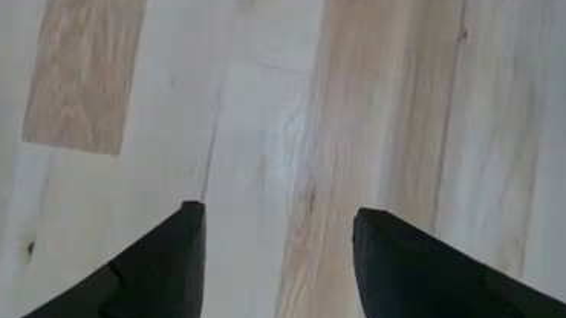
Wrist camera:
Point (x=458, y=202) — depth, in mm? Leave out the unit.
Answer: 274
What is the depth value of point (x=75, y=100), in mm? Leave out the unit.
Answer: 228
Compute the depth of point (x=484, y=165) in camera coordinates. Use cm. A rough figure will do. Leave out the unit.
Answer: 28
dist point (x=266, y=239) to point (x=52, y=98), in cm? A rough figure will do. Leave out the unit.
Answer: 12
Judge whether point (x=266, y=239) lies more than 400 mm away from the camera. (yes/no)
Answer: no
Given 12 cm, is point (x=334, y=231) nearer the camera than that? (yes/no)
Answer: no
